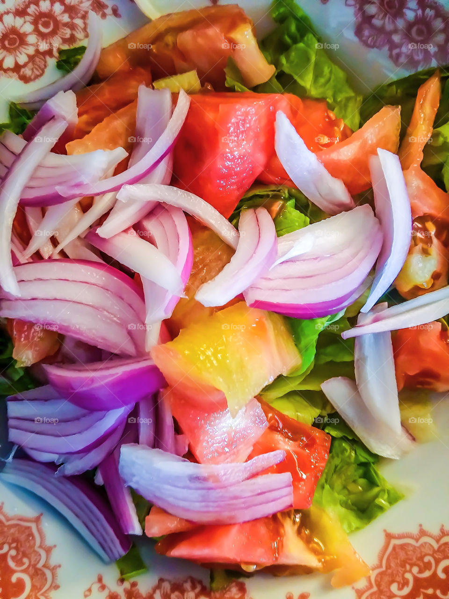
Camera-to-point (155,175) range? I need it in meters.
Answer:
About 0.189 meters
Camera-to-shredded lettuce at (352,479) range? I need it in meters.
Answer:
About 0.205 meters
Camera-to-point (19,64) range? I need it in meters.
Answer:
About 0.195 meters
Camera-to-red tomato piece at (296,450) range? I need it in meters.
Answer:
About 0.195 meters
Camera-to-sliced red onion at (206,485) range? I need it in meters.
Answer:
About 0.182 meters
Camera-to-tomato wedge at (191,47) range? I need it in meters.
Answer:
About 0.193 meters
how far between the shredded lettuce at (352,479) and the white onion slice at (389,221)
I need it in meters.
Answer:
About 0.081 meters
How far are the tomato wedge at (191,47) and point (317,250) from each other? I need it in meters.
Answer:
About 0.070 meters
